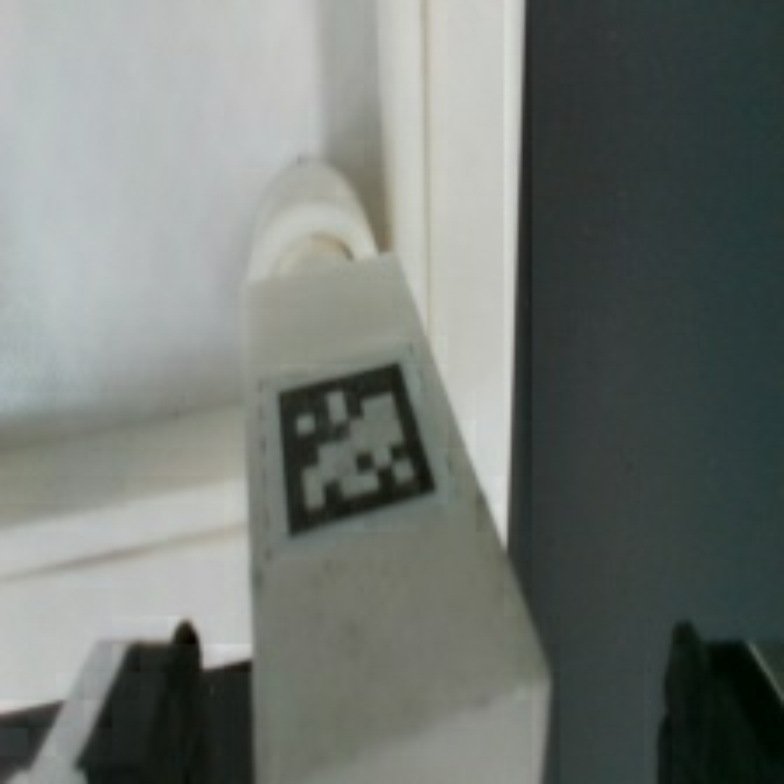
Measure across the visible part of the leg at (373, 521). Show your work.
Actual size ≈ 3.0 cm
Edge pixels: (253, 524), (487, 519)
Apparent size = sqrt((487 - 253)^2 + (524 - 519)^2) = 234 px
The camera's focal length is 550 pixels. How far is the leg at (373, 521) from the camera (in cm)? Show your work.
Distance from the camera = focal length * actual size / apparent size = 550 * 3.0 / 234 = 7.1 cm
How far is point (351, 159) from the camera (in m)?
0.14
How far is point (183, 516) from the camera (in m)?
0.13
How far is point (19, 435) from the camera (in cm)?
14.5
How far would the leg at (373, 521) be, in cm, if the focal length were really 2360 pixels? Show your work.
Distance from the camera = focal length * actual size / apparent size = 2360 * 3.0 / 234 = 30.3 cm
